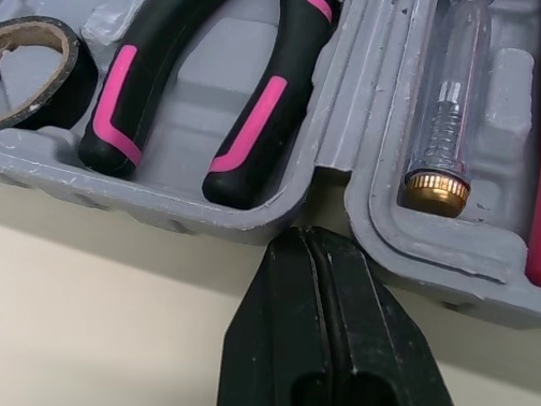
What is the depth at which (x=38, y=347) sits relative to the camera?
10.0 cm

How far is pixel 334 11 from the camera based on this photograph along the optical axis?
0.113m

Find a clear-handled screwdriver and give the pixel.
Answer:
(450,101)

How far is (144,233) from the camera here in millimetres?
107

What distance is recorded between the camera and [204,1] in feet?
0.390

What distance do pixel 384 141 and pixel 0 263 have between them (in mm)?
102

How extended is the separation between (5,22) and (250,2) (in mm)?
73

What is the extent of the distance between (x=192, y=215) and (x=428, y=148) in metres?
0.053

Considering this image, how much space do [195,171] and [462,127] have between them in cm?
6.3

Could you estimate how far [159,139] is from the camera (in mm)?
110

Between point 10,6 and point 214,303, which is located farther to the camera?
point 10,6

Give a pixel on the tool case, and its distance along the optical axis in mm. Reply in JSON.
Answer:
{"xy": [54, 160], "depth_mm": 98}

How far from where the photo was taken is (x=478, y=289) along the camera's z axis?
73 millimetres

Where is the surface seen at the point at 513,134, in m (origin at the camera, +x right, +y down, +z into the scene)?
(0.056, -0.016, 0.096)

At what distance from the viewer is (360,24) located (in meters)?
0.101

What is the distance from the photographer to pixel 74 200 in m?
0.106

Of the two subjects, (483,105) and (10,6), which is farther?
(10,6)

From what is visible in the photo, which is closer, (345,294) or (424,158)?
(345,294)

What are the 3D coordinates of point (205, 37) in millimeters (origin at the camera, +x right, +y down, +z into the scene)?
(-18, -47, 120)
